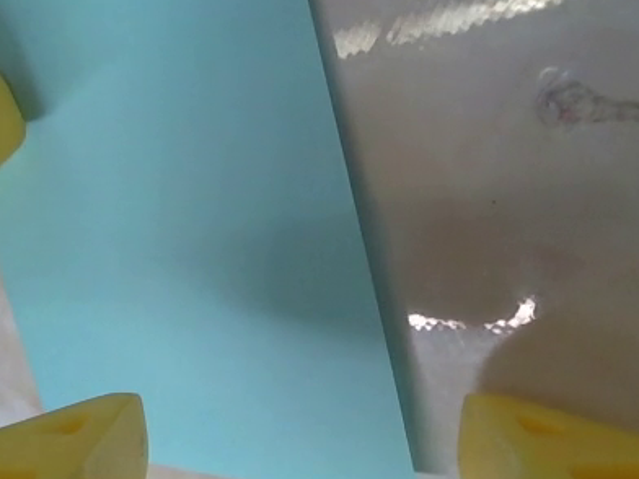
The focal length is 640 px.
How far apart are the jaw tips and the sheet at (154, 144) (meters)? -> 0.052
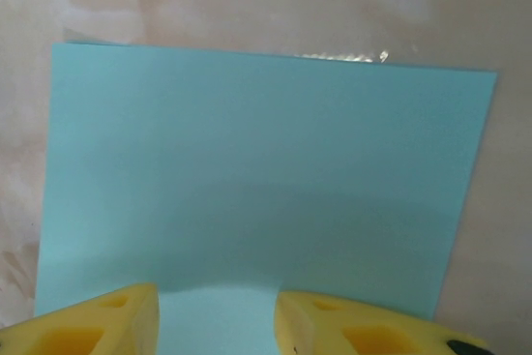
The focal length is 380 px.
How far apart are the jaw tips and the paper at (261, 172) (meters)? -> 0.034
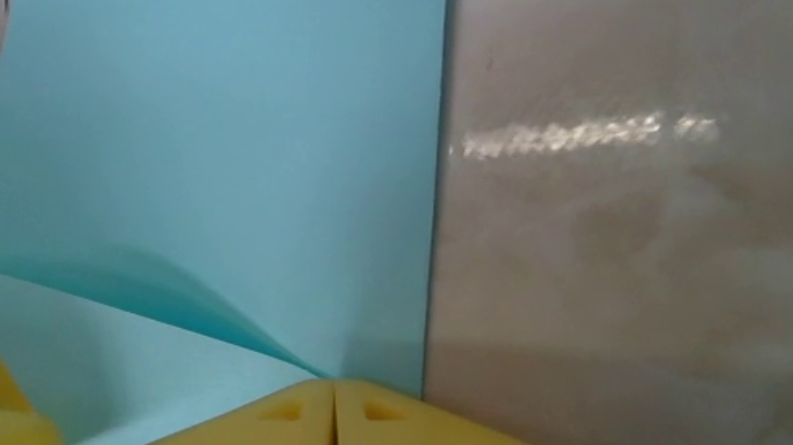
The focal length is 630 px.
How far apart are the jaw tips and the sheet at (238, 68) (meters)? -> 0.054
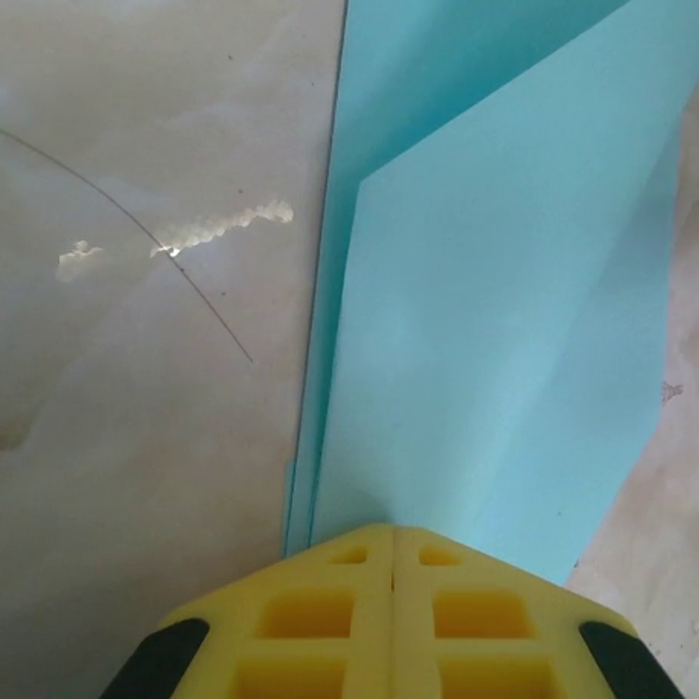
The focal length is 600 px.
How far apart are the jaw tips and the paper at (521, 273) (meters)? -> 0.053
